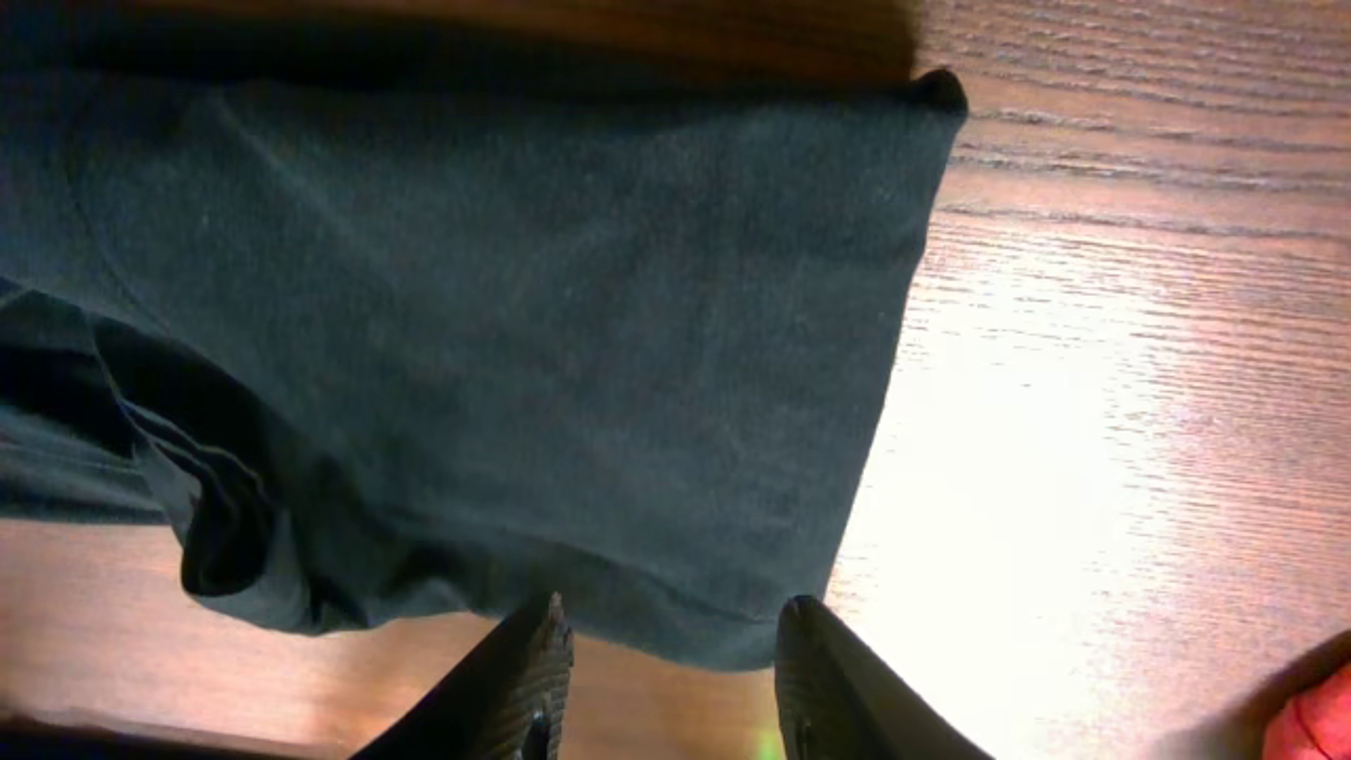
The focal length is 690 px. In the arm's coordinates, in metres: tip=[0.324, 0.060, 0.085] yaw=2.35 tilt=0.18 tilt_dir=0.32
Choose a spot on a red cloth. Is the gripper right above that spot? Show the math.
Red cloth: pixel (1305, 727)
Where the gripper would land: (698, 334)
Offset right in the picture ≈ 0.209 m
Offset up in the picture ≈ -0.144 m
Picture right, in the arm's axes = (cos(yaw), sin(yaw)) = (cos(2.35), sin(2.35)) = (-0.703, 0.711)
Picture up, in the arm's axes = (-sin(yaw), cos(yaw)) = (-0.711, -0.703)
Move = offset right * picture right + offset up * picture up = 0.209 * (-0.703, 0.711) + (-0.144) * (-0.711, -0.703) = (-0.045, 0.250) m
Target = tip + move = (0.324, 0.060) + (-0.045, 0.250) = (0.279, 0.310) m
Length of the move = sqrt((-0.045)^2 + 0.250^2) = 0.254 m
Lined up (within 0.02 m)? 0.254 >= 0.02, so no
